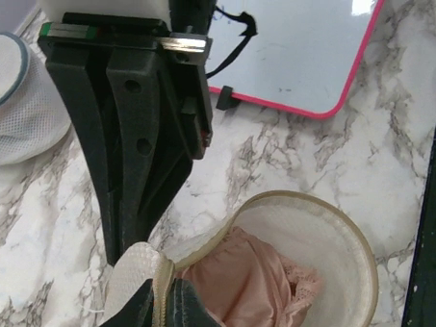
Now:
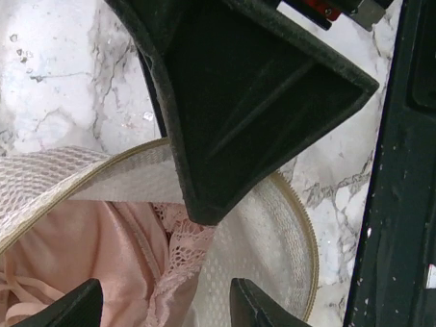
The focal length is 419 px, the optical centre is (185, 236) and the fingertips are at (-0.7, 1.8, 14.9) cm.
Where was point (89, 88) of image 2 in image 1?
[224, 199]
